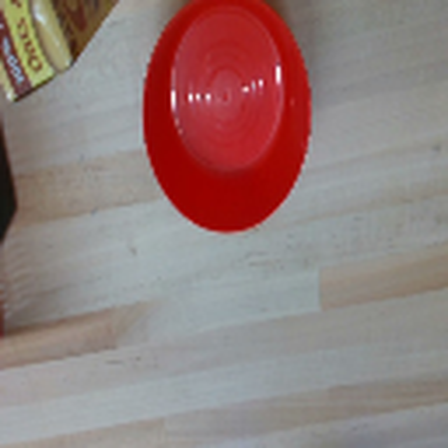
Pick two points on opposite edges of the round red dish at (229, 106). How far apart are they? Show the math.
Actual size ≈ 12.4 cm
Opposite edges: (145, 115), (309, 115)
Apparent size = 309 - 145 = 164 px
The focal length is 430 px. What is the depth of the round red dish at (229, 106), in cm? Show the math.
Distance from the camera = focal length · actual size / apparent size = 430 · 12.4 / 164 = 32.5 cm
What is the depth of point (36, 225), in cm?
39.1
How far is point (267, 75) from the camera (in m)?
0.345
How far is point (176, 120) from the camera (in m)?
0.356
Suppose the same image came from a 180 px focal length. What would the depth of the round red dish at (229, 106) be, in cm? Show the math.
Distance from the camera = focal length · actual size / apparent size = 180 · 12.4 / 164 = 13.6 cm
